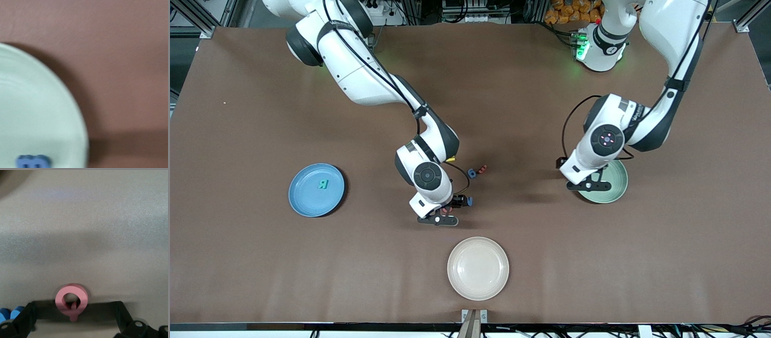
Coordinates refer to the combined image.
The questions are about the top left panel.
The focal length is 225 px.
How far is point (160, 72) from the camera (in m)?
0.212
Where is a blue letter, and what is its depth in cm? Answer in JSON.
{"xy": [33, 165], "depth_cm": 24.7}
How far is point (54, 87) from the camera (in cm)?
22.1
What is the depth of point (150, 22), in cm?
20.1
